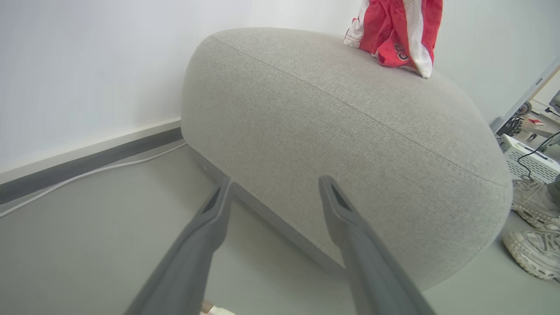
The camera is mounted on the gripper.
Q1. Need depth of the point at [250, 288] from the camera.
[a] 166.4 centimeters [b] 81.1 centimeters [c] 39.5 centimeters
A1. c

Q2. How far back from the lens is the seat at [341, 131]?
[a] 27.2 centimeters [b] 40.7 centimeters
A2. a

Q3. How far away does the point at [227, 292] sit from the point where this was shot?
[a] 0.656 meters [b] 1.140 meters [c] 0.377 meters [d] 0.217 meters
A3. c

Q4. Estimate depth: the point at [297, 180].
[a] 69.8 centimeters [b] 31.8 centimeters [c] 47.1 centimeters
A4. b

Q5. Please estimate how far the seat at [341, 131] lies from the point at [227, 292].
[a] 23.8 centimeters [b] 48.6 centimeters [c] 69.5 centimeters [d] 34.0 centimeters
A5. d

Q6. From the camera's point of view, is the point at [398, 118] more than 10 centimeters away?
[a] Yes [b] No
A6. a

